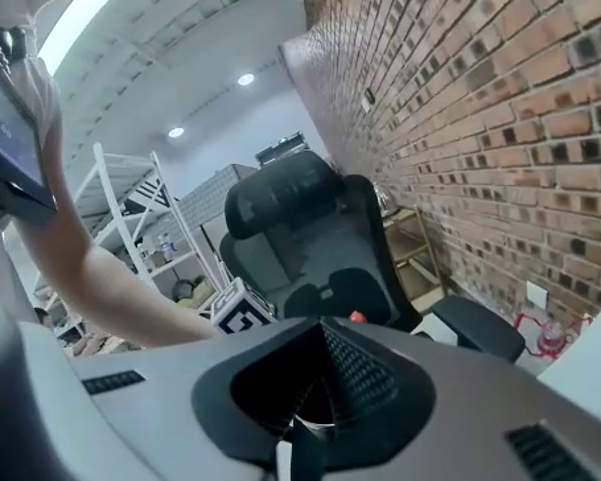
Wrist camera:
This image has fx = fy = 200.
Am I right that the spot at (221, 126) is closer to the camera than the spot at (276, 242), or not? no
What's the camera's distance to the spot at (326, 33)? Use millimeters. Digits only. 942
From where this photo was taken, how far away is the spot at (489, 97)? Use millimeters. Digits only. 289
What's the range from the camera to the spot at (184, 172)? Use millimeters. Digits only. 4719
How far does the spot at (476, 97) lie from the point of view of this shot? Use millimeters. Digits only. 329
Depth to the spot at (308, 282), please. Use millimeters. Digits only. 589
